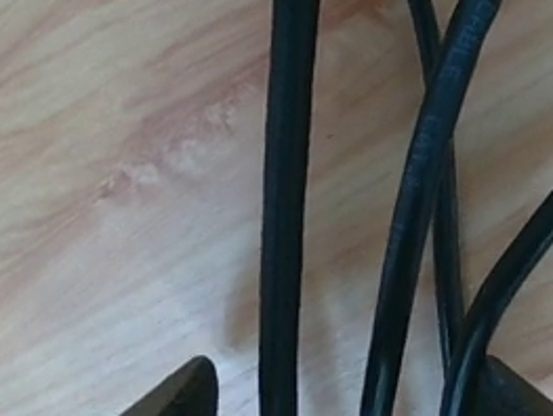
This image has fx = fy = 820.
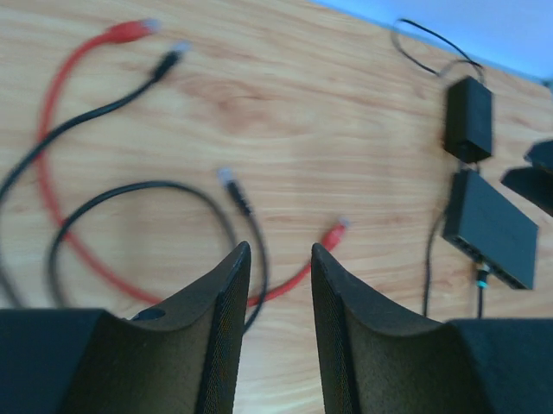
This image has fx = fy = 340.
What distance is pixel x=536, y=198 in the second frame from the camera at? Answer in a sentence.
In camera coordinates, pixel x=536, y=198 in the second frame has a depth of 240 mm.
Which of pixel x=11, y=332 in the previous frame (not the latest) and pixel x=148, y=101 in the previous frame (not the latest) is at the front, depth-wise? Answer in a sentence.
Of pixel x=148, y=101 in the previous frame (not the latest) and pixel x=11, y=332 in the previous frame (not the latest), the one nearer the lens is pixel x=148, y=101 in the previous frame (not the latest).
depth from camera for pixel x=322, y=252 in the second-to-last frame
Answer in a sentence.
From where the picture was taken, pixel x=322, y=252 in the second-to-last frame is about 146 mm away.
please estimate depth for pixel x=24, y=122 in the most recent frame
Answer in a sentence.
The camera sees pixel x=24, y=122 in the most recent frame at a depth of 234 mm.
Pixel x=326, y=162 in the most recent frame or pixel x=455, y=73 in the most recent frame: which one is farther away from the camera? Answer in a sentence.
Checking pixel x=326, y=162 in the most recent frame against pixel x=455, y=73 in the most recent frame, the farther from the camera turns out to be pixel x=455, y=73 in the most recent frame.
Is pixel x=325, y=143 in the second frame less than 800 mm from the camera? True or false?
true
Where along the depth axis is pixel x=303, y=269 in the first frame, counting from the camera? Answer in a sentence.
The camera depth at pixel x=303, y=269 in the first frame is 147 mm.
